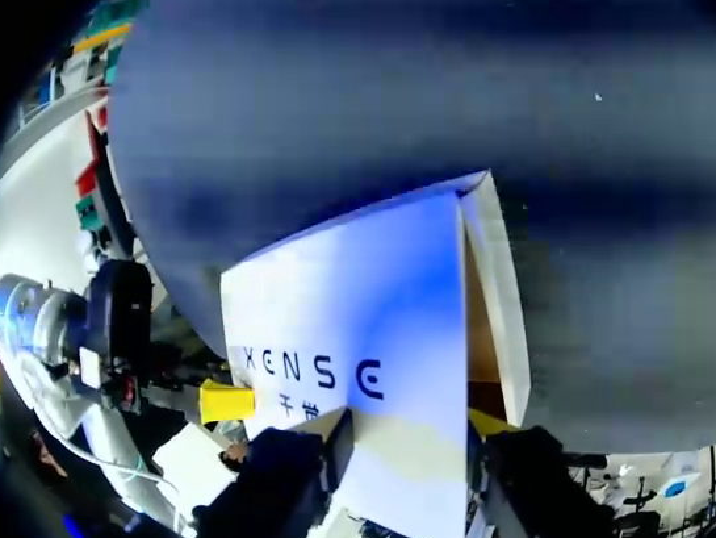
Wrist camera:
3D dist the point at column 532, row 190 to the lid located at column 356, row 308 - 3.5 inches
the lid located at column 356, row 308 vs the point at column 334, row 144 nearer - The lid located at column 356, row 308
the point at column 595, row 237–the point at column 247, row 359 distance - 8.5 inches
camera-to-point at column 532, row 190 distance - 3.7 inches
